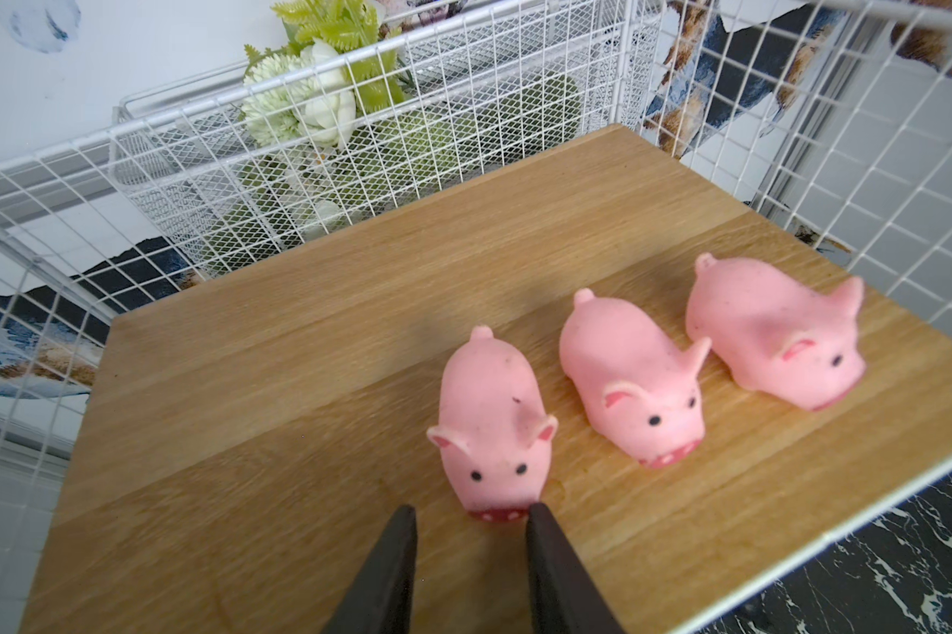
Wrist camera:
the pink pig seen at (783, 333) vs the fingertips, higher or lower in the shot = higher
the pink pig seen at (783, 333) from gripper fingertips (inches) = 3.7
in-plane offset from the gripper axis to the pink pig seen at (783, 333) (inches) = right by 3.2, up by 1.6
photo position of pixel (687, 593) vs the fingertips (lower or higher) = lower
